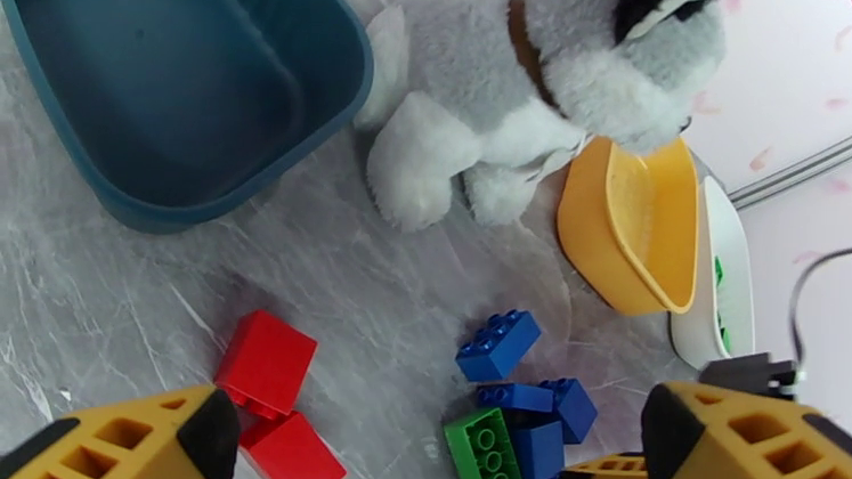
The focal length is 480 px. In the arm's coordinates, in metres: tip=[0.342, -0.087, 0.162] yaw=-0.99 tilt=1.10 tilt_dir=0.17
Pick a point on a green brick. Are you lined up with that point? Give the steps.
Green brick: at (477, 438)
Spot straight below the gripper: (264, 402)
Error right in the image ≈ 0.130 m
Error up in the image ≈ -0.016 m
Image right, in the arm's axes = (cos(yaw), sin(yaw)) = (cos(-0.99), sin(-0.99)) = (0.549, -0.836)
Image up, in the arm's axes = (-sin(yaw), cos(yaw)) = (0.836, 0.549)
Move = error right × image right + error up × image up = 0.130 × (0.549, -0.836) + (-0.016) × (0.836, 0.549) = (0.058, -0.117) m
Goal = tip + move = (0.342, -0.087) + (0.058, -0.117) = (0.400, -0.204) m
Distance to move = √(0.058² + (-0.117)²) = 0.131 m
Lined up (within 0.02 m)? 0.131 ≥ 0.02, so no
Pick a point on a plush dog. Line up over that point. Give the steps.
Plush dog: at (498, 79)
Spot straight below the gripper: (264, 402)
Error right in the image ≈ 0.068 m
Error up in the image ≈ 0.151 m
Image right, in the arm's axes = (cos(yaw), sin(yaw)) = (cos(-0.99), sin(-0.99)) = (0.549, -0.836)
Image up, in the arm's axes = (-sin(yaw), cos(yaw)) = (0.836, 0.549)
Move = error right × image right + error up × image up = 0.068 × (0.549, -0.836) + 0.151 × (0.836, 0.549) = (0.164, 0.026) m
Goal = tip + move = (0.342, -0.087) + (0.164, 0.026) = (0.506, -0.061) m
Distance to move = √(0.164² + 0.026²) = 0.166 m
Already lined up (within 0.02 m)? 0.166 ≥ 0.02, so no
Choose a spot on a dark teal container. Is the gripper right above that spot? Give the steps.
Dark teal container: at (192, 50)
Spot straight below the gripper: (264, 402)
Error right in the image ≈ -0.067 m
Error up in the image ≈ 0.179 m
Image right, in the arm's axes = (cos(yaw), sin(yaw)) = (cos(-0.99), sin(-0.99)) = (0.549, -0.836)
Image up, in the arm's axes = (-sin(yaw), cos(yaw)) = (0.836, 0.549)
Move = error right × image right + error up × image up = -0.067 × (0.549, -0.836) + 0.179 × (0.836, 0.549) = (0.113, 0.154) m
Goal = tip + move = (0.342, -0.087) + (0.113, 0.154) = (0.455, 0.067) m
Distance to move = √(0.113² + 0.154²) = 0.191 m
Lined up (within 0.02 m)? 0.191 ≥ 0.02, so no
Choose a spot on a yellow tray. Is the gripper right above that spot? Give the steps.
Yellow tray: at (629, 206)
Spot straight below the gripper: (264, 402)
Error right in the image ≈ 0.371 m
Error up in the image ≈ 0.205 m
Image right, in the arm's axes = (cos(yaw), sin(yaw)) = (cos(-0.99), sin(-0.99)) = (0.549, -0.836)
Image up, in the arm's axes = (-sin(yaw), cos(yaw)) = (0.836, 0.549)
Move = error right × image right + error up × image up = 0.371 × (0.549, -0.836) + 0.205 × (0.836, 0.549) = (0.375, -0.198) m
Goal = tip + move = (0.342, -0.087) + (0.375, -0.198) = (0.717, -0.285) m
Distance to move = √(0.375² + (-0.198)²) = 0.424 m
Lined up (within 0.02 m)? 0.424 ≥ 0.02, so no
